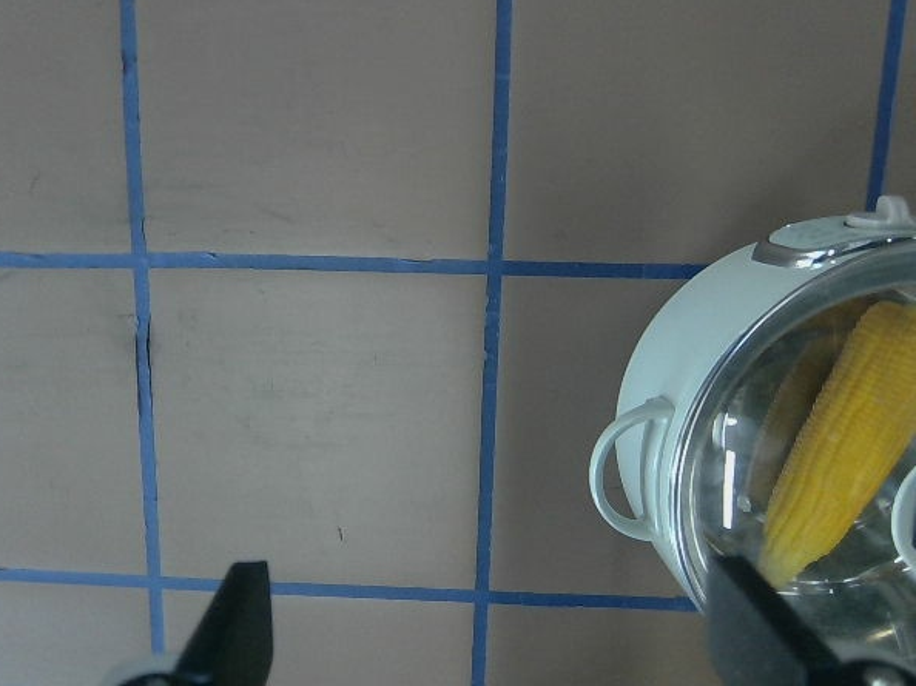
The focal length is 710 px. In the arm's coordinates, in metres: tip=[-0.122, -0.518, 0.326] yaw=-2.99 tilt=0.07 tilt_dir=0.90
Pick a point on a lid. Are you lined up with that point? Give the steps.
Lid: at (798, 450)
Spot straight below the gripper: (471, 328)
Gap right in the image ≈ 0.188 m
Gap up in the image ≈ -0.060 m
Image right, in the arm's axes = (cos(yaw), sin(yaw)) = (cos(-2.99), sin(-2.99)) = (-0.989, -0.151)
Image up, in the arm's axes = (-sin(yaw), cos(yaw)) = (0.151, -0.989)
Move = gap right × image right + gap up × image up = 0.188 × (-0.989, -0.151) + (-0.060) × (0.151, -0.989) = (-0.195, 0.031) m
Goal = tip + move = (-0.122, -0.518) + (-0.195, 0.031) = (-0.317, -0.487) m
Distance to move = √((-0.195)² + 0.031²) = 0.197 m
Lined up (within 0.02 m)? 0.197 ≥ 0.02, so no
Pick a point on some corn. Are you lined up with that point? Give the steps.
Corn: at (859, 427)
Spot straight below the gripper: (471, 328)
Gap right in the image ≈ 0.210 m
Gap up in the image ≈ -0.039 m
Image right, in the arm's axes = (cos(yaw), sin(yaw)) = (cos(-2.99), sin(-2.99)) = (-0.989, -0.151)
Image up, in the arm's axes = (-sin(yaw), cos(yaw)) = (0.151, -0.989)
Move = gap right × image right + gap up × image up = 0.210 × (-0.989, -0.151) + (-0.039) × (0.151, -0.989) = (-0.214, 0.007) m
Goal = tip + move = (-0.122, -0.518) + (-0.214, 0.007) = (-0.336, -0.511) m
Distance to move = √((-0.214)² + 0.007²) = 0.214 m
Lined up (within 0.02 m)? 0.214 ≥ 0.02, so no
